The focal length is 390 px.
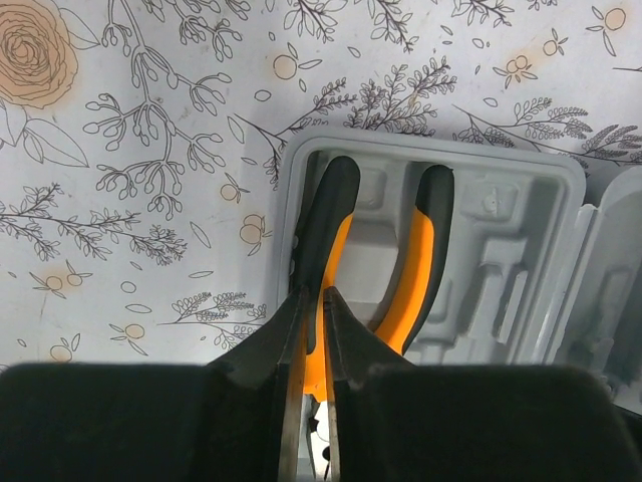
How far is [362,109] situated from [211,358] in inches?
5.29

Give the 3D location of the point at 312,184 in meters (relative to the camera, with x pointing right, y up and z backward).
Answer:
(-0.004, 0.025, -0.159)

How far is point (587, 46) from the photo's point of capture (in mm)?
158

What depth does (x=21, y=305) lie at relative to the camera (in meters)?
0.172

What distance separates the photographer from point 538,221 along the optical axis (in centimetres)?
16.8

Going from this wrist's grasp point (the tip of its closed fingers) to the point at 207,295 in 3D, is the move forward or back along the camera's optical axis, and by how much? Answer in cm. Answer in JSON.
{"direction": "forward", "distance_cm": 2.9}

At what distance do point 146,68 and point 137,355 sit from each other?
0.128m

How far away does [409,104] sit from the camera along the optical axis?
159 mm

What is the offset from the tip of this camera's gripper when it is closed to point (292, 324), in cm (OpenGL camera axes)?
(-0.4, -0.2, 4.5)

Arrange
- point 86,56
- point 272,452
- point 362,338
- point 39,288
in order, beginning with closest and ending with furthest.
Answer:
point 272,452
point 362,338
point 86,56
point 39,288

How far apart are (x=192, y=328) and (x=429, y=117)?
5.60 inches

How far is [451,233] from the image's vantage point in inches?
6.93

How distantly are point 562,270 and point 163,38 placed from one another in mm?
190

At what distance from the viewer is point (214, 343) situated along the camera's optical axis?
0.187 meters

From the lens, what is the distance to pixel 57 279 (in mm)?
170

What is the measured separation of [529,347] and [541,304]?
0.021 metres

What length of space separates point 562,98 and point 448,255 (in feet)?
0.266

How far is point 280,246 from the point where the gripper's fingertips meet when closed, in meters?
0.029

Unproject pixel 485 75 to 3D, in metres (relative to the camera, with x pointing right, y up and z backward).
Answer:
(0.066, 0.070, -0.158)

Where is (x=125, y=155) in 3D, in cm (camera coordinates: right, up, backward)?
(-7.9, 3.7, -15.6)

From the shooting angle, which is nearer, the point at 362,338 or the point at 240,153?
the point at 362,338

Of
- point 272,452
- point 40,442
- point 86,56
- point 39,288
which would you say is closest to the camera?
point 40,442

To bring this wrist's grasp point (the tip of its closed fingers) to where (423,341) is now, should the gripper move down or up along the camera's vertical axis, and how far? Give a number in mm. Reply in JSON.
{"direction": "down", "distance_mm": 27}

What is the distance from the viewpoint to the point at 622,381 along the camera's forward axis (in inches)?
7.82

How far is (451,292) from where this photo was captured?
18.3 cm

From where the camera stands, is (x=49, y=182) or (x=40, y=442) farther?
(x=49, y=182)

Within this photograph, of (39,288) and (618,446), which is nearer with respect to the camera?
(618,446)
